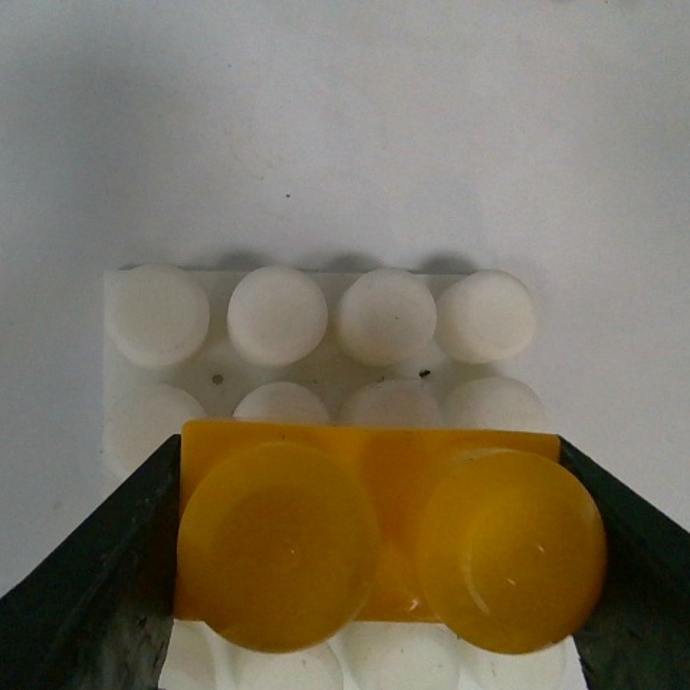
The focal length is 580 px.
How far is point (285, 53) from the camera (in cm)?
19.2
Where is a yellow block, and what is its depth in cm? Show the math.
Location: (373, 539)
Endpoints: (179, 533), (605, 549)
Size in the image = √((605 - 179)² + (549 - 533)²) = 426 px
True size ≈ 5.6 cm
Depth = focal length × true size / size in the image = 580 × 5.6 / 426 = 7.6 cm
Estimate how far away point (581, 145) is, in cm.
21.0
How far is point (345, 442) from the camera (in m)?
0.090
